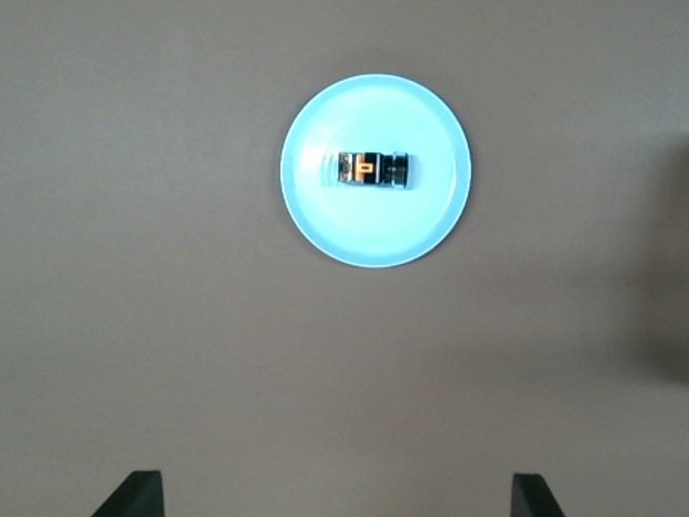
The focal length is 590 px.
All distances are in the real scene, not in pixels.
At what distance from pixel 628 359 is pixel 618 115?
246 mm

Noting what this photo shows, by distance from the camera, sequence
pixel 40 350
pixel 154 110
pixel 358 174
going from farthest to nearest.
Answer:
pixel 40 350 → pixel 154 110 → pixel 358 174

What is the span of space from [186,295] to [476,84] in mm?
363

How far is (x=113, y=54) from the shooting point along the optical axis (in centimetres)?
60.7

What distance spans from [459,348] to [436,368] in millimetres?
32

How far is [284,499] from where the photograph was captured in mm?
641

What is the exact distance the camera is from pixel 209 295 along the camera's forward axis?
62.4 cm

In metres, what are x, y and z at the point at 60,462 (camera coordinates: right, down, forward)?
(-0.316, 0.228, 0.661)

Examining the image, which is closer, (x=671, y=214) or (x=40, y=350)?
(x=671, y=214)

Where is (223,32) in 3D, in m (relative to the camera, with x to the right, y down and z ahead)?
(-0.118, -0.221, 0.595)

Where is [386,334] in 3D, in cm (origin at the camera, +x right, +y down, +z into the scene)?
(4.4, 8.0, 61.1)

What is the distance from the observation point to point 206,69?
0.600 m

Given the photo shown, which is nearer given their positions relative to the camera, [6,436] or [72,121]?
[72,121]

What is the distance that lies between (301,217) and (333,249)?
0.045m

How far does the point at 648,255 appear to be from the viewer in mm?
577

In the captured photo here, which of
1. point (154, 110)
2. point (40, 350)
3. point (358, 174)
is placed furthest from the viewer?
point (40, 350)

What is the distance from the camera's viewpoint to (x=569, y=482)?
609 millimetres

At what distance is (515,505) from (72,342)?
23.73 inches

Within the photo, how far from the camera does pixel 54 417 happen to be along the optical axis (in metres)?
0.656

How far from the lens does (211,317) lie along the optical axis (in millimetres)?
626

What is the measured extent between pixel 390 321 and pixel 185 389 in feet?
0.767

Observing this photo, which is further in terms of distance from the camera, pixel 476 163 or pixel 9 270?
pixel 9 270

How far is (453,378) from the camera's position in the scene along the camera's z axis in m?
0.609
